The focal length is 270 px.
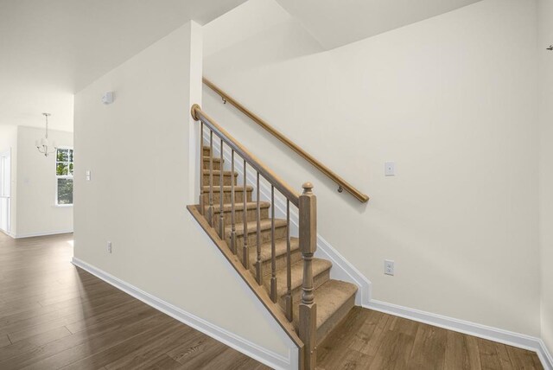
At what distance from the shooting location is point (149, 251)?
246cm

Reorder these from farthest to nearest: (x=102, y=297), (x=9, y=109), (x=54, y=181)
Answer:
(x=54, y=181) > (x=9, y=109) > (x=102, y=297)

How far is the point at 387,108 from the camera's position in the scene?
2.27 metres

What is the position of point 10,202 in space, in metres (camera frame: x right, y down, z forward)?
(-5.66, 0.38, 5.85)

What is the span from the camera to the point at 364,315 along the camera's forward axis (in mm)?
2207

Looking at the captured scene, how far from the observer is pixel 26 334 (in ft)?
6.51

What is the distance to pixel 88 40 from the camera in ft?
8.04

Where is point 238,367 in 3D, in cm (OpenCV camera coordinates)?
(-23, 108, 163)

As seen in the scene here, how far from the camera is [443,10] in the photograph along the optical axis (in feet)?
6.61

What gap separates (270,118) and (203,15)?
1130 millimetres

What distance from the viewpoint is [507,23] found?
183 centimetres

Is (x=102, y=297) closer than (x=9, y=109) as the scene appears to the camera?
Yes

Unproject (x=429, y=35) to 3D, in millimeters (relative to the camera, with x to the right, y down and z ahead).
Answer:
(1166, -1140, 2102)

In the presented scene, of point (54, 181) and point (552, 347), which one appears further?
point (54, 181)

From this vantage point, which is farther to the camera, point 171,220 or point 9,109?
point 9,109

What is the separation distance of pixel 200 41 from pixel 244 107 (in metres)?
0.97

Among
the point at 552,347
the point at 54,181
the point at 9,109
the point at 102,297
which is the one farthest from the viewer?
the point at 54,181

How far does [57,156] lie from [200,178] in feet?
19.2

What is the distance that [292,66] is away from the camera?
2795 mm

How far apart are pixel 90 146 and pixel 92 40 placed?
137 cm

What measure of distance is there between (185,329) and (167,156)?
1.36 meters

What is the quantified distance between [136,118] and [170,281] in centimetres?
153

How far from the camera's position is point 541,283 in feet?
5.70
